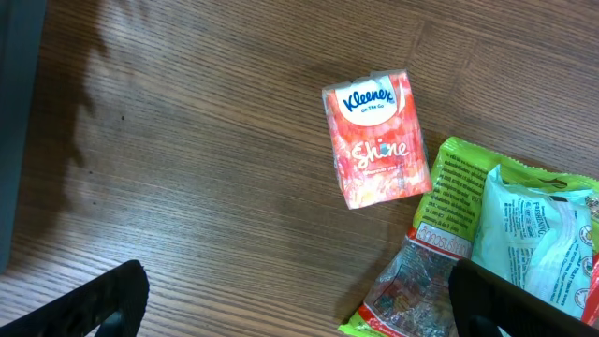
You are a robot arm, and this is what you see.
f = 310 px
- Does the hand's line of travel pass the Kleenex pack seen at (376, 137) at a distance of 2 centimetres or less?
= Nope.
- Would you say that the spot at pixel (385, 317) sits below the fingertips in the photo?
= Yep.
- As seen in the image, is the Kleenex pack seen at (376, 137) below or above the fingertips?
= Above.
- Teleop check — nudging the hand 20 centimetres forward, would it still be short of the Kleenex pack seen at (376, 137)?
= Nope.
